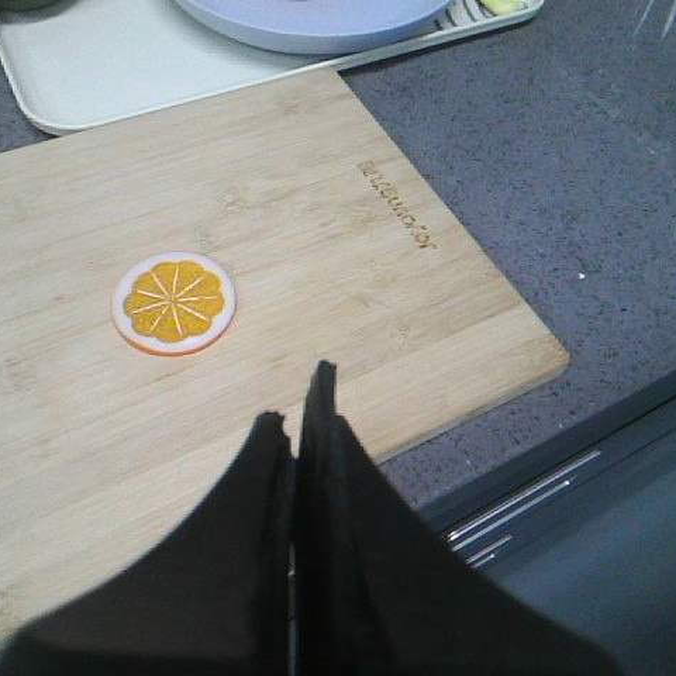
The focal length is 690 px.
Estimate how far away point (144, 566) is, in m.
0.071
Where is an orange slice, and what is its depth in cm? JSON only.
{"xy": [173, 302], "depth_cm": 32.4}
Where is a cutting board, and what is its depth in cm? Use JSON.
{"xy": [33, 449], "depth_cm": 28.2}
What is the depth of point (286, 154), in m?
0.394
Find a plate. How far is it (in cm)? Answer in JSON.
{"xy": [393, 24], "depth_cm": 44.9}
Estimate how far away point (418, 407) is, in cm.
30.7
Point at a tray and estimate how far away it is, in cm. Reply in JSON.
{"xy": [89, 64], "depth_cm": 44.6}
